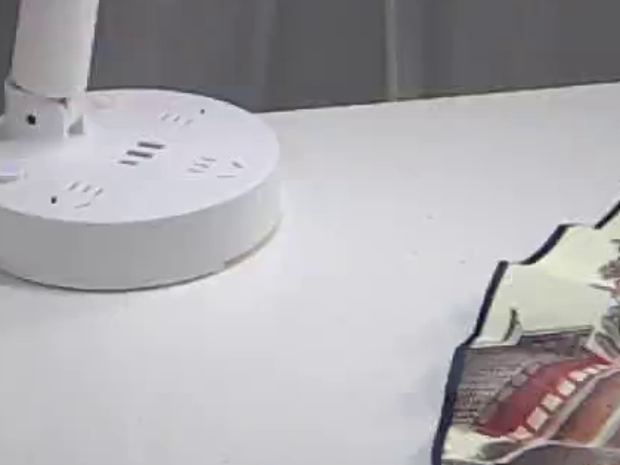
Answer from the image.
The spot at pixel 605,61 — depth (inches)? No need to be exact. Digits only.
59

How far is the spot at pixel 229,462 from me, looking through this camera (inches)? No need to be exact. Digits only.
18

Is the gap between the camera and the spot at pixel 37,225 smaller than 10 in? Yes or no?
No

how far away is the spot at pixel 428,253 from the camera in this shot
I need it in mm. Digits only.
582

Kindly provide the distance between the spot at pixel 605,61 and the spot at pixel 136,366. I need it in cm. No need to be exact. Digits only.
111

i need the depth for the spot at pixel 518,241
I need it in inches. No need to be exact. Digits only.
23

